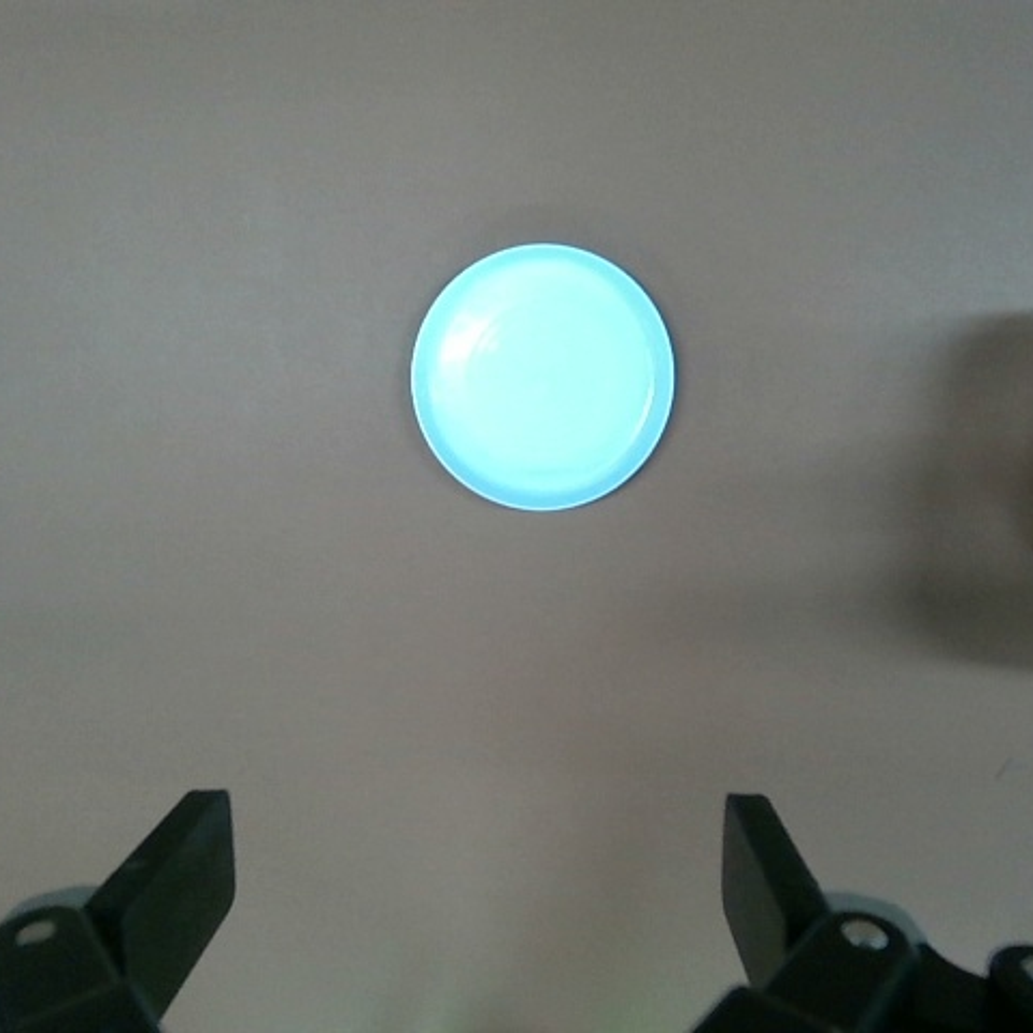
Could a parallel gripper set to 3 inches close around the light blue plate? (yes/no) No
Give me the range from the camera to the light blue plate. 23.6 inches
